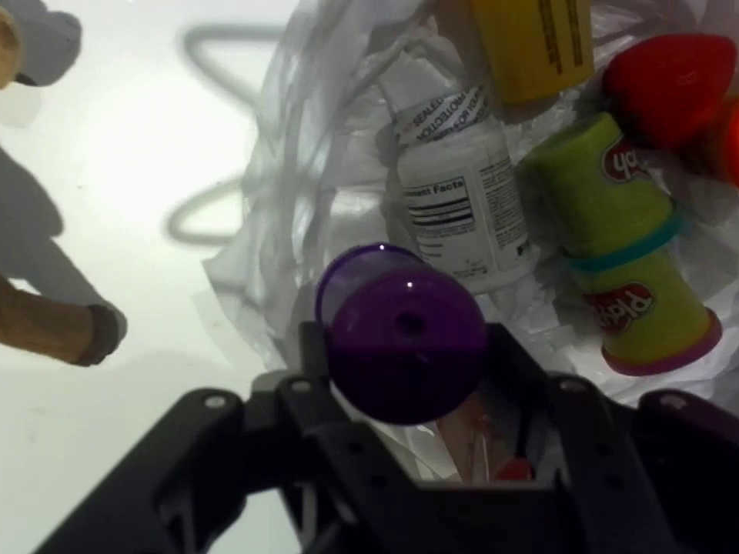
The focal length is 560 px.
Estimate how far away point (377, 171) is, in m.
0.26
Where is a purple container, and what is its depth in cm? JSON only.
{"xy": [399, 316], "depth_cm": 14.9}
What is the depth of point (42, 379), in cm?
30.3
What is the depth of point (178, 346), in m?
0.30
